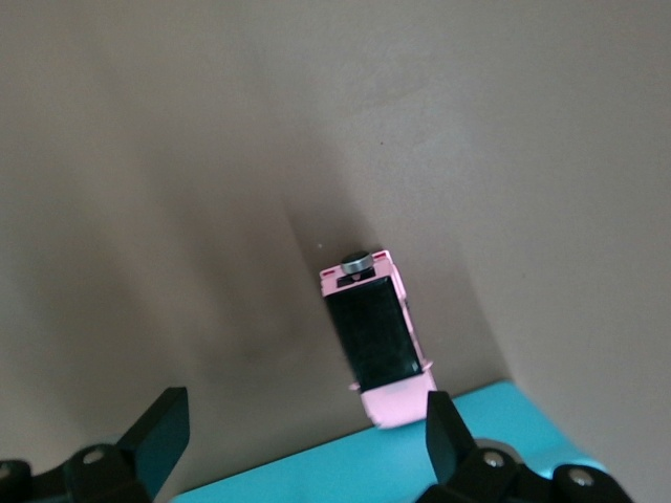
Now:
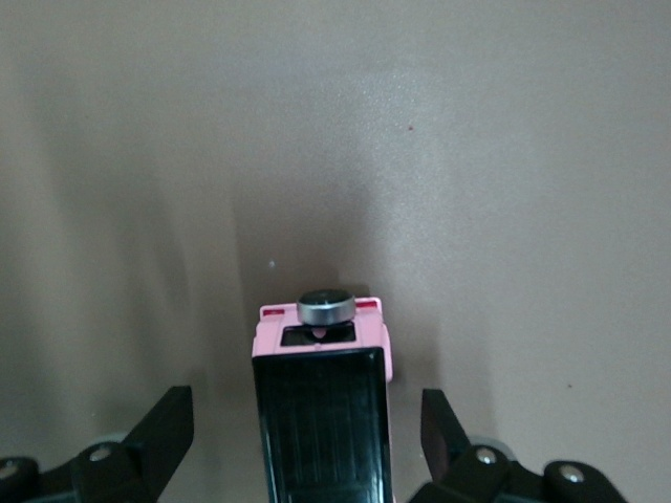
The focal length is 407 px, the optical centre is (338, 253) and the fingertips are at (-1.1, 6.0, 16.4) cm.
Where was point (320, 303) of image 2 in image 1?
[352, 260]
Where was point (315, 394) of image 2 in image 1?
[361, 307]
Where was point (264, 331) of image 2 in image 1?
[326, 283]
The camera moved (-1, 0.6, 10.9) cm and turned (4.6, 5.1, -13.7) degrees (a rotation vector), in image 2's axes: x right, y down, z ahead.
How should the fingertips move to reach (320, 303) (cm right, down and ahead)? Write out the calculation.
In image 1: (352, 260)
Lens distortion: small, but the shift is too small to rely on once the turn is undone
Estimated depth ≈ 14.4 cm
Right of the camera = (x − centre x) × depth ÷ focal length = (320 − 338) × 14.4 ÷ 407 = -0.6 cm
Down from the camera = (y − centre y) × depth ÷ focal length = (303 − 253) × 14.4 ÷ 407 = 1.8 cm
From the fingertips = (right, down, depth) − fingertips = (-0.6, 1.8, 14.4) − (-1.1, 6.0, 16.4) = (0.5, -4.2, -2.0) cm
If I closed now, would that point be between the fingertips? no
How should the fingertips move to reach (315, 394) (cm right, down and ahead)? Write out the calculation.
In image 1: (361, 307)
Lens distortion: small
Without the rotation = (361, 307) rotated by (-4.6, -5.1, 13.7) degrees = (308, 340)
Parallax in y = 340 − 394 = -54 px
Pixels from centre = 340 − 253 = 87 px
Depth = (focal length × move down − pixels from centre × move ahead) ÷ parallax = (407 × 0.6 − 87 × 10.9) ÷ (-54) = (244.2 − 948.3) ÷ (-54) = -704.1 ÷ (-54) = 13.0 cm
Right of the camera = (x − centre x) × depth ÷ focal length = (315 − 338) × 13.0 ÷ 407 = -0.7 cm
Down from the camera = (y − centre y) × depth ÷ focal length = (394 − 253) × 13.0 ÷ 407 = 4.5 cm
From the fingertips = (right, down, depth) − fingertips = (-0.7, 4.5, 13.0) − (-1.1, 6.0, 16.4) = (0.4, -1.5, -3.4) cm
If I closed now, would that point be between the fingertips? no
